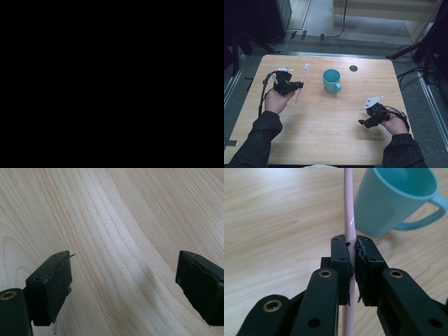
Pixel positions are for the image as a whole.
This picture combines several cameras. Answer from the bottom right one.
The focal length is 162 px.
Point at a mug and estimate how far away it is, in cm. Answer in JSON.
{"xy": [394, 194], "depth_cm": 18.1}
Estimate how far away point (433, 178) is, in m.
0.206
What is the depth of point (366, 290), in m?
0.082
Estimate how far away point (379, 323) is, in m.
0.203
